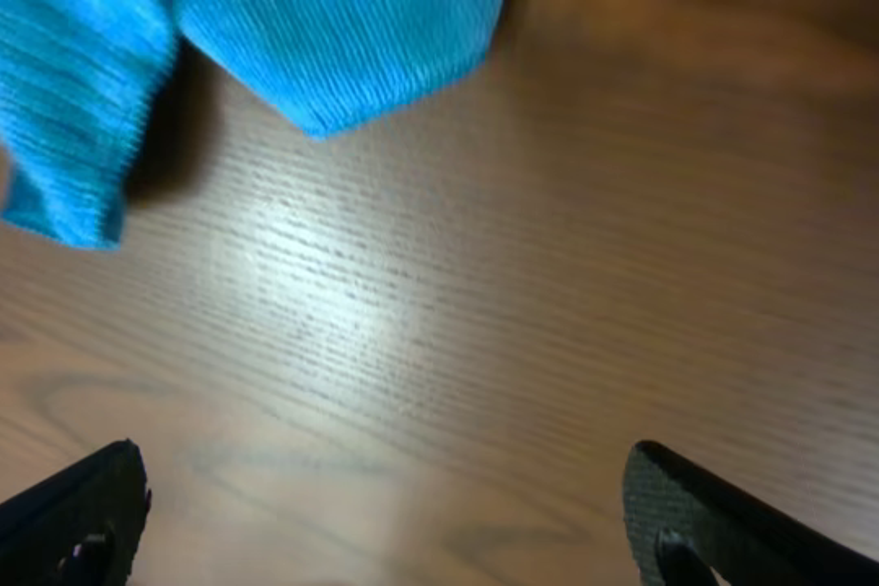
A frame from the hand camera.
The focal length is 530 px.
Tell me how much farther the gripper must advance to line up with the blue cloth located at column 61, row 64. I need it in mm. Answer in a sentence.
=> For the fingertips to be even with the blue cloth located at column 61, row 64, the arm must advance 94 millimetres.
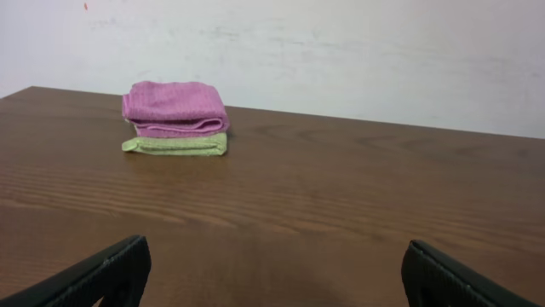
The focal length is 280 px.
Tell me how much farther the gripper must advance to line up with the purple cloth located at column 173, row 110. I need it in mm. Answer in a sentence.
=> For the fingertips to be even with the purple cloth located at column 173, row 110, the arm must advance 344 millimetres.
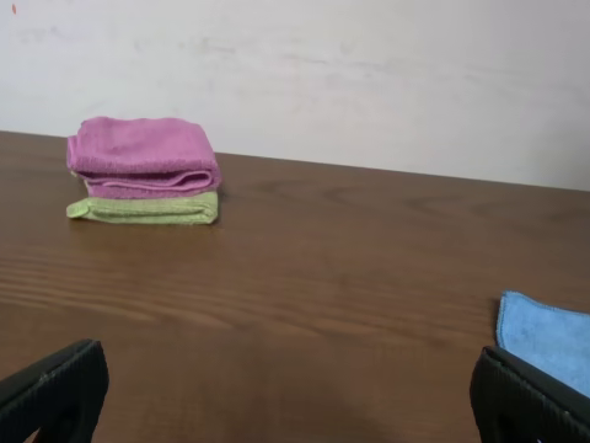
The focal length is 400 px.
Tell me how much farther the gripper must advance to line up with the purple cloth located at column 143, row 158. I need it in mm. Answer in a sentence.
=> For the fingertips to be even with the purple cloth located at column 143, row 158, the arm must advance 346 millimetres.
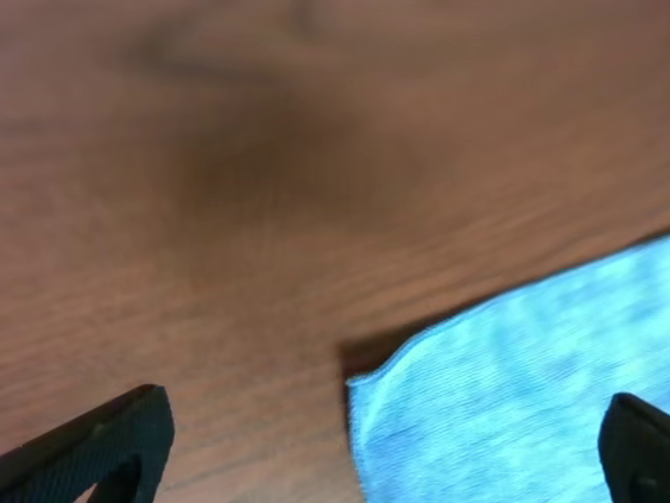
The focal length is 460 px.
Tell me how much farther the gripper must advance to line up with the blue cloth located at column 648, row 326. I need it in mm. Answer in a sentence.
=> For the fingertips to be even with the blue cloth located at column 648, row 326, the arm must advance 173 millimetres.
